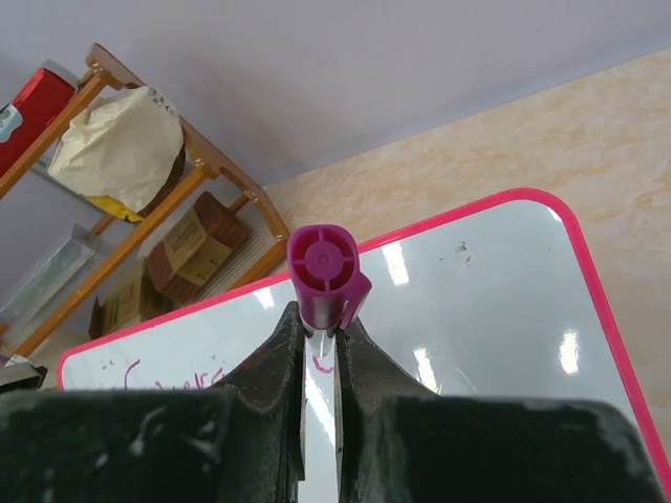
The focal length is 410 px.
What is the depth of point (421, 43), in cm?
45.9
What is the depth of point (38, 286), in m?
0.565
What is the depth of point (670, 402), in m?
0.269
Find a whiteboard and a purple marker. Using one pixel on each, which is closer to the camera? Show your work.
Whiteboard: pixel (488, 304), depth ≈ 20.4 cm
Purple marker: pixel (331, 287), depth ≈ 7.2 cm
Depths: 7.2 < 20.4
Closer to the camera: purple marker
